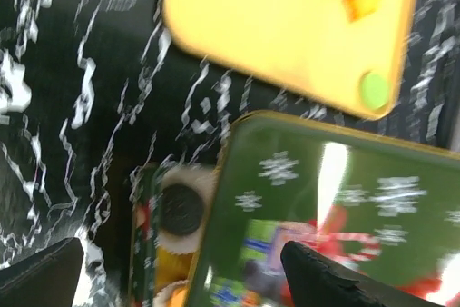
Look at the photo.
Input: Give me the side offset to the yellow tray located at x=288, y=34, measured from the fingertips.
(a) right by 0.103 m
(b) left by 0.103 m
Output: a
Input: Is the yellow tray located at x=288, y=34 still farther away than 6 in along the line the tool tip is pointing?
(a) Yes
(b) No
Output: a
